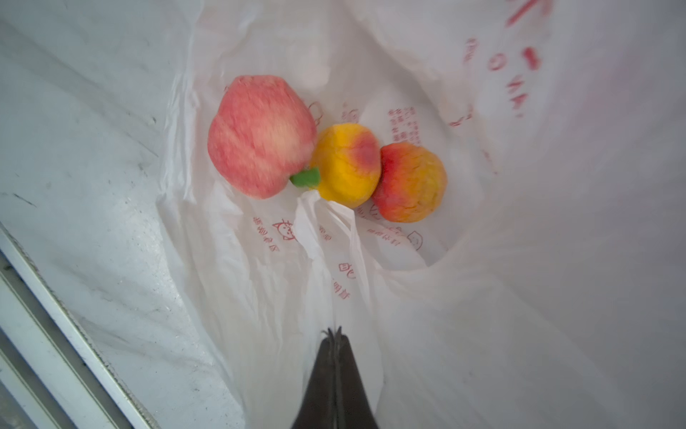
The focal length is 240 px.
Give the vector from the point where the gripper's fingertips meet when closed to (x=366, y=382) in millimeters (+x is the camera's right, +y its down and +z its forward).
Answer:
(24, 67, 84)

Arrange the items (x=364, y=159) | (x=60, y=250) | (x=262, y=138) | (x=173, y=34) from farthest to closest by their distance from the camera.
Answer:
(x=173, y=34)
(x=60, y=250)
(x=364, y=159)
(x=262, y=138)

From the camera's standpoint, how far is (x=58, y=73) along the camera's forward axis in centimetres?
20.3

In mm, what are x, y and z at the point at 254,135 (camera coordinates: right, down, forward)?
(-46, -44, 143)

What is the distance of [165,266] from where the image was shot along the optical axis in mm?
210

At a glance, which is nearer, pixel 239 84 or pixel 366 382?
pixel 239 84

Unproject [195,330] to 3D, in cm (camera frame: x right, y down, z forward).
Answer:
(-11.9, 9.5, 20.9)

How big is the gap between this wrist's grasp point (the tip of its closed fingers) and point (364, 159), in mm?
114

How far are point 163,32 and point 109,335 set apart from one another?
25.4 centimetres

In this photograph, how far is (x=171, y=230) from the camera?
205 mm

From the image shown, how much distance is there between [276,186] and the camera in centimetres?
15.9

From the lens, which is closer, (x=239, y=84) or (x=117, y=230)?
(x=239, y=84)

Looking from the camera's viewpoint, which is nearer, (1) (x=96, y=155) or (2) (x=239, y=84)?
(2) (x=239, y=84)

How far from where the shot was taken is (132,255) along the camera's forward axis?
0.674 ft

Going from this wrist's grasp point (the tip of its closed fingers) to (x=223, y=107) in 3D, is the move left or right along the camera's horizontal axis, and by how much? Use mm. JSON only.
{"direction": "left", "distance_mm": 67}

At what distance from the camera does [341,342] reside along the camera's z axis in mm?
88

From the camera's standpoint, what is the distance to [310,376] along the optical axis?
73 mm

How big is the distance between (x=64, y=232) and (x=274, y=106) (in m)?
0.207

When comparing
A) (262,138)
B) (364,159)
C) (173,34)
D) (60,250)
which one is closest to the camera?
(262,138)

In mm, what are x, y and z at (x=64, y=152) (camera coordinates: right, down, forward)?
(-225, -48, 201)

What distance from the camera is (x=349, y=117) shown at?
0.207m

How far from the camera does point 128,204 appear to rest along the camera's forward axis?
0.681 ft

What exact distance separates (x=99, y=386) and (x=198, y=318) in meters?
0.092

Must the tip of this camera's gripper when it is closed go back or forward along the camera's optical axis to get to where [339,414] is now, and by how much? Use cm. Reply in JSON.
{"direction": "back", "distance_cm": 3.4}

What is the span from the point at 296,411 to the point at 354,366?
0.513ft

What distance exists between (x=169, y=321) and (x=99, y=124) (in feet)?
0.560

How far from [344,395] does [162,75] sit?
276 millimetres
